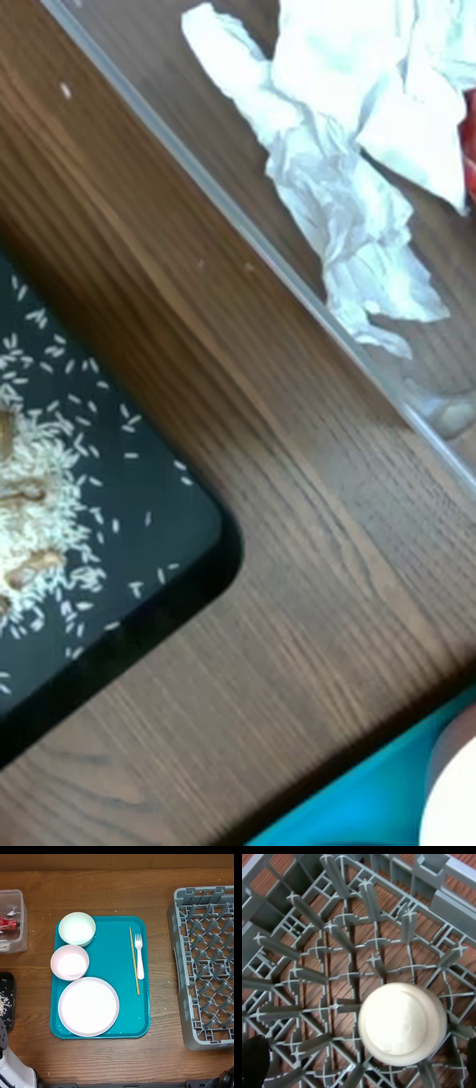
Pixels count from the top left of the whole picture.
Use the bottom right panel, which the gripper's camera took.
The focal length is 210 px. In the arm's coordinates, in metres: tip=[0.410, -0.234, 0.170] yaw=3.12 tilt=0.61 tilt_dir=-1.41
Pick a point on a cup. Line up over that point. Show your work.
Cup: pixel (402, 1024)
Spot straight below the gripper: (376, 1034)
Gap right in the image ≈ 0.017 m
Gap up in the image ≈ 0.007 m
Image right, in the arm's axes = (cos(yaw), sin(yaw)) = (cos(3.12), sin(3.12)) = (-1.000, 0.022)
Image up, in the arm's axes = (-sin(yaw), cos(yaw)) = (-0.022, -1.000)
Move = gap right × image right + gap up × image up = 0.017 × (-1.000, 0.022) + 0.007 × (-0.022, -1.000) = (-0.017, -0.007) m
Target = tip + move = (0.410, -0.234) + (-0.017, -0.007) = (0.393, -0.241) m
Distance to move = √((-0.017)² + (-0.007)²) = 0.018 m
Already lined up (within 0.02 m)? 0.018 < 0.02, so yes
